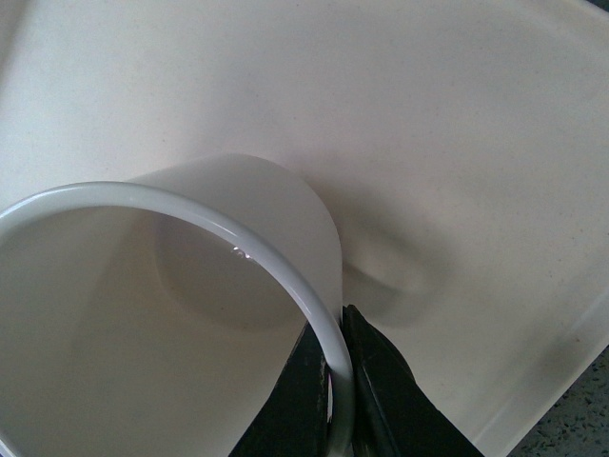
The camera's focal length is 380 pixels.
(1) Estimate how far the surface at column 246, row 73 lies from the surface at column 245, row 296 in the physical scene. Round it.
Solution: Estimated: 10 centimetres.
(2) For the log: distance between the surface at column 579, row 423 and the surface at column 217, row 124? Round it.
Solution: Roughly 20 centimetres in a straight line.
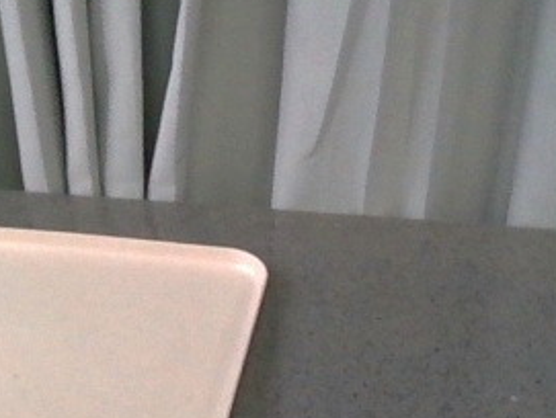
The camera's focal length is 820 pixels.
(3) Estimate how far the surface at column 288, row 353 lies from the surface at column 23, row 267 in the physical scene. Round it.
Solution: Estimated: 22 centimetres.
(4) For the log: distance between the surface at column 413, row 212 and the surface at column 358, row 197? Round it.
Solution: Roughly 5 centimetres in a straight line.
